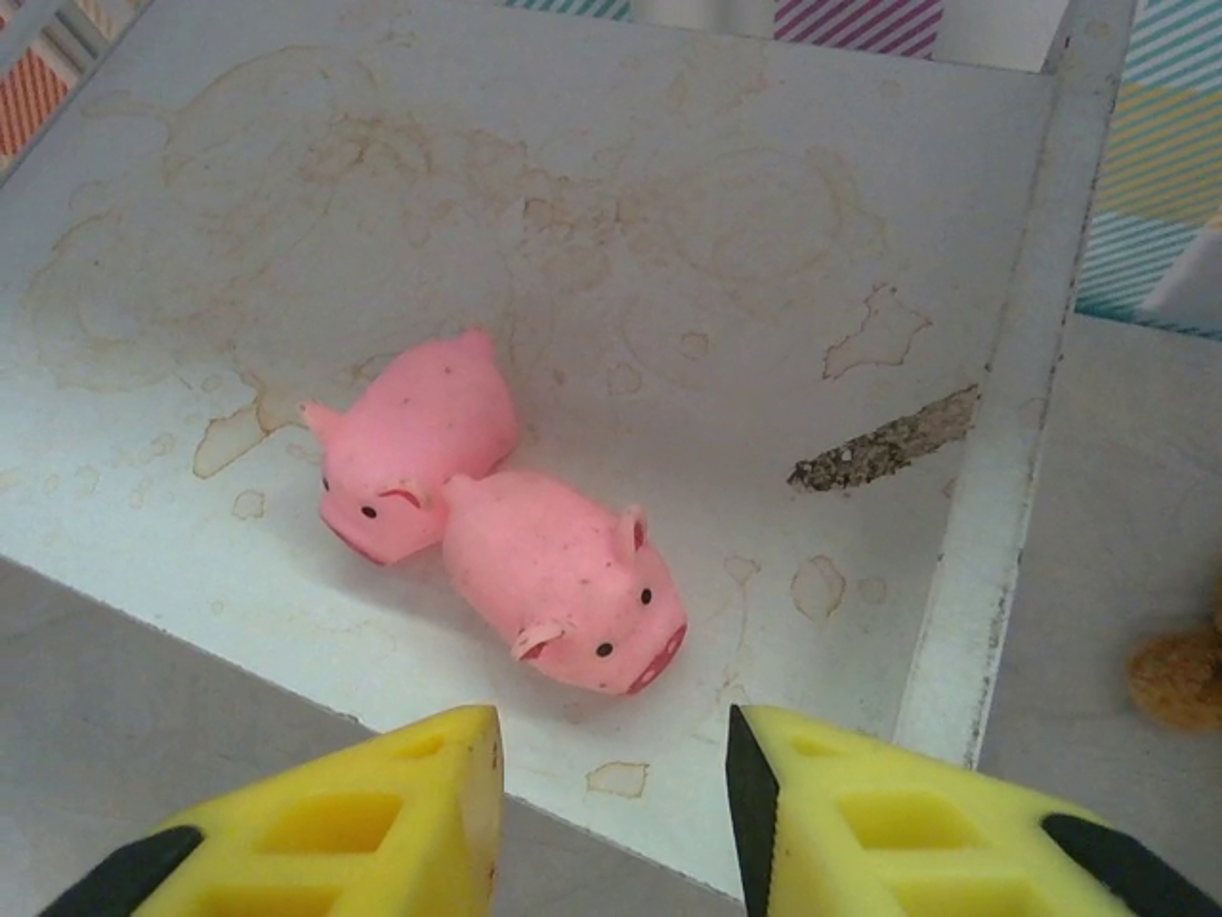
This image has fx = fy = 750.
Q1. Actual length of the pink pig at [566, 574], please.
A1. I make the pink pig at [566, 574] about 4.6 cm.

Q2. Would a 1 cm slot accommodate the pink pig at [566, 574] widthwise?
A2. no

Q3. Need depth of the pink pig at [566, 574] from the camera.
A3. About 12.4 cm from the camera.

